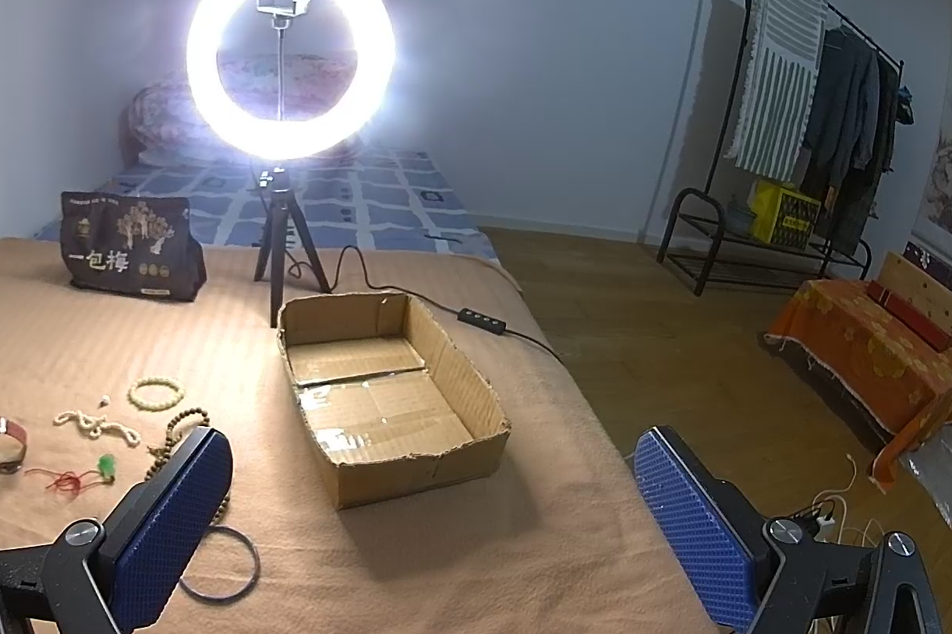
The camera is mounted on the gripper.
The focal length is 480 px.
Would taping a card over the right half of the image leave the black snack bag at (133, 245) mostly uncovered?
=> Yes
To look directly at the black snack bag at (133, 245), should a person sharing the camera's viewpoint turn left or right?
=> Left
